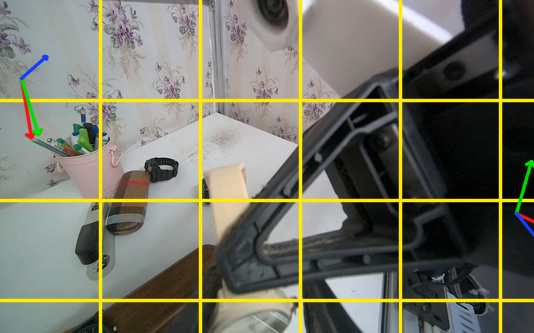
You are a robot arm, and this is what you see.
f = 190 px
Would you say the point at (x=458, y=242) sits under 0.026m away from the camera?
No
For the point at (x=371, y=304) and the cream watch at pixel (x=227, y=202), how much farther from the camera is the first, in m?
0.249
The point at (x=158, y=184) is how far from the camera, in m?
0.474
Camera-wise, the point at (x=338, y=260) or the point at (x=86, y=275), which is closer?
point at (x=338, y=260)
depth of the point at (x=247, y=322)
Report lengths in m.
0.066
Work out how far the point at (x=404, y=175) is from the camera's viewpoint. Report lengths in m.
0.064
